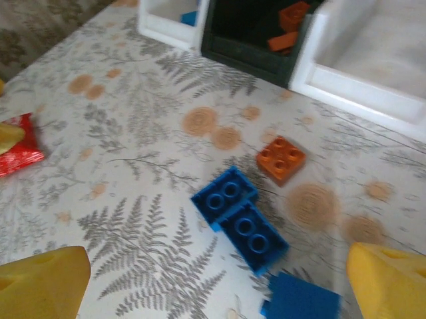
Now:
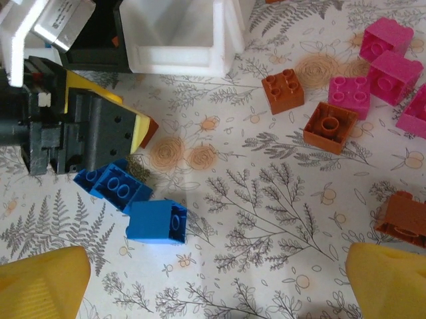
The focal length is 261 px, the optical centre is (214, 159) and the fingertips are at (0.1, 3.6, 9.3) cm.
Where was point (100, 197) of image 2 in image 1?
[219, 232]
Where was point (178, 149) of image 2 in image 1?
[329, 207]
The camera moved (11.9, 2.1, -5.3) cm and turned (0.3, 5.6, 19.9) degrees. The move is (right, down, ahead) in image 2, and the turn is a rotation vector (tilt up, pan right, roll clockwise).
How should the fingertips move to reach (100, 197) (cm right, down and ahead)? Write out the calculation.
In image 1: (219, 232)
Lens distortion: small
With the camera's turn undone = (219, 232) rotated by (-0.3, -5.6, -19.9) degrees = (219, 232)
Parallax in x = 219 − 100 = 119 px
Pixels from centre = 219 − 214 = 5 px
Depth = (focal length × move right − pixels from centre × move ahead) ÷ parallax = (261 × 11.9 − 5 × (-5.3)) ÷ 119 = (3105.9 − (-26.5)) ÷ 119 = 3132.4 ÷ 119 = 26.3 cm
Right of the camera = (x − centre x) × depth ÷ focal length = (100 − 214) × 26.3 ÷ 261 = -11.5 cm
Down from the camera = (y − centre y) × depth ÷ focal length = (197 − 159) × 26.3 ÷ 261 = 3.8 cm
Offset = (right, down, depth) − fingertips = (-11.5, 3.8, 26.3) − (0.1, 3.6, 9.3) = (-11.6, 0.2, 17.0) cm
Is that point where the fingertips would close? no
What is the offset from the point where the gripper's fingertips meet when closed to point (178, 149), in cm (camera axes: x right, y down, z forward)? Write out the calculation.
In image 1: (329, 207)
Lens distortion: small
With the camera's turn undone = (329, 207) rotated by (-0.3, -5.6, -19.9) degrees = (309, 170)
Parallax in x = 309 − 178 = 131 px
Pixels from centre = 309 − 214 = 95 px
Depth = (focal length × move right − pixels from centre × move ahead) ÷ parallax = (261 × 11.9 − 95 × (-5.3)) ÷ 131 = (3105.9 − (-503.5)) ÷ 131 = 3609.4 ÷ 131 = 27.6 cm
Right of the camera = (x − centre x) × depth ÷ focal length = (178 − 214) × 27.6 ÷ 261 = -3.8 cm
Down from the camera = (y − centre y) × depth ÷ focal length = (149 − 159) × 27.6 ÷ 261 = -1.1 cm
Offset = (right, down, depth) − fingertips = (-3.8, -1.1, 27.6) − (0.1, 3.6, 9.3) = (-3.9, -4.7, 18.3) cm
Is that point where the fingertips would close? no
